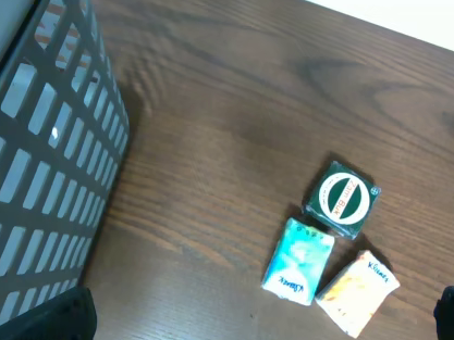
How far should you strafe to line up with the basket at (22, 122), in m? Answer in JSON. Use signs: + is right.
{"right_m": -0.113}
How far should you strafe to line up with the mint packet at (305, 246), in m? Answer in JSON. Use signs: + is right.
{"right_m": 0.043}
How much reach is still needed along the approach axis to get level with the basket, in m? Answer in JSON.
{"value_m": 0.090}
How far past the fingertips, in the pointing direction, is the mint packet at (305, 246), in m? Answer in JSON.
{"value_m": 0.220}
